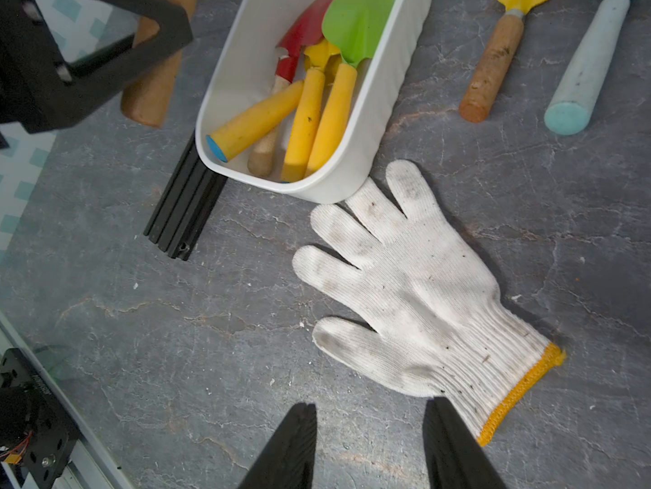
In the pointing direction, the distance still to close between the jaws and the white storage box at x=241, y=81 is 27.3 cm.
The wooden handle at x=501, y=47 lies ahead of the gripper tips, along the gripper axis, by 20.4 cm.
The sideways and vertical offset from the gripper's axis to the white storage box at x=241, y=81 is 12.8 cm left and 9.3 cm up.
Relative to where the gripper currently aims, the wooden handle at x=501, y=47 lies 9.6 cm right and 11.3 cm up.
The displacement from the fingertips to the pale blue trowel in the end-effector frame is 12.4 cm right, 7.4 cm up and 14.6 cm forward.
